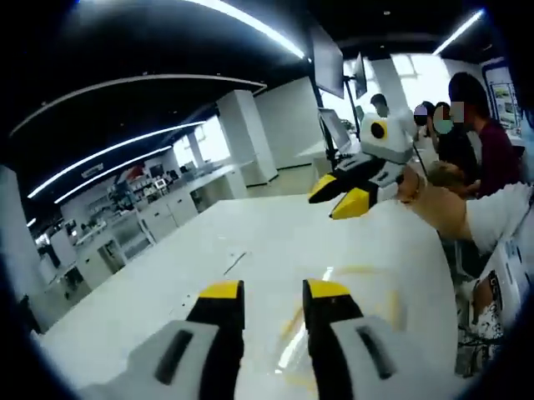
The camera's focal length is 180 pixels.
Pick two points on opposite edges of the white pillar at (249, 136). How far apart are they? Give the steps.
Real span ≈ 102.1 cm
Edges: (228, 144), (264, 132)
Span in pixels = √((264 − 228)² + (144 − 132)²) = 38 px
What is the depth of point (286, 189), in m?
3.667
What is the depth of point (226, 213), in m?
1.004
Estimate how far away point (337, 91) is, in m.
0.825
